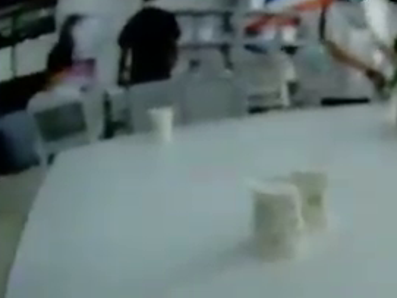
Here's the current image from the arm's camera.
Question: please estimate depth for the surface at [84, 103]
A) 580.7 cm B) 118.9 cm C) 342.3 cm D) 201.7 cm
Answer: D)

Question: please estimate depth for the surface at [166, 176]
A) 66.7 cm B) 14.5 cm C) 143.0 cm D) 31.1 cm
Answer: A)

Question: please estimate depth for the surface at [337, 247]
A) 34.7 cm B) 74.1 cm
Answer: A)

Question: please estimate depth for the surface at [186, 197]
A) 55.6 cm B) 29.9 cm C) 103.2 cm
Answer: A)

Question: please estimate depth for the surface at [173, 46]
A) 113.4 cm B) 244.8 cm C) 528.3 cm
Answer: B)

Question: please estimate depth for the surface at [384, 153]
A) 65.3 cm B) 36.8 cm
Answer: A)

